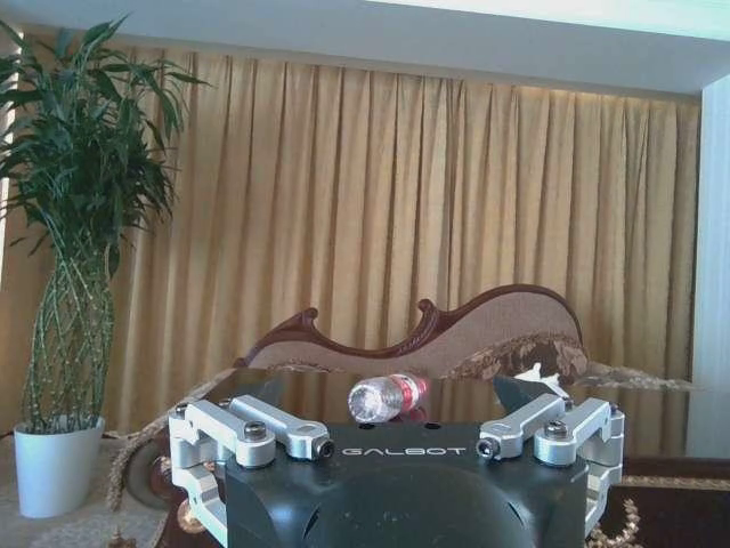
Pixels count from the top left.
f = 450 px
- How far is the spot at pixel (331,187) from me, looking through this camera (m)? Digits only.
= 2.750
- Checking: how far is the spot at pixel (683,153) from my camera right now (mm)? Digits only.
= 2954
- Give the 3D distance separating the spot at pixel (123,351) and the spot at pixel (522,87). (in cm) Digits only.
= 296.7
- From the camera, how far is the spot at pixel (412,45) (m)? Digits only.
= 2.365
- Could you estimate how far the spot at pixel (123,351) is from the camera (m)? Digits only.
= 2.607
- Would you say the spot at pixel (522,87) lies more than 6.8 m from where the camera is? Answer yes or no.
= No
